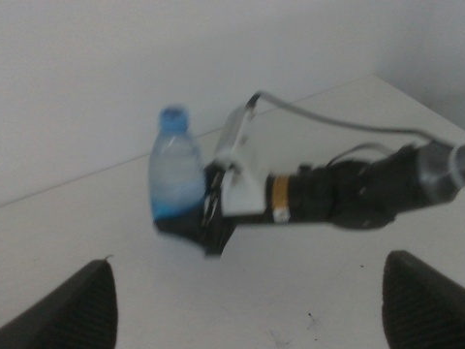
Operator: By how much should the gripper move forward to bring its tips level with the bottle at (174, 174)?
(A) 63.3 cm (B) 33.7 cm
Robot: B
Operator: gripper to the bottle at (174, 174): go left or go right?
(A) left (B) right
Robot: A
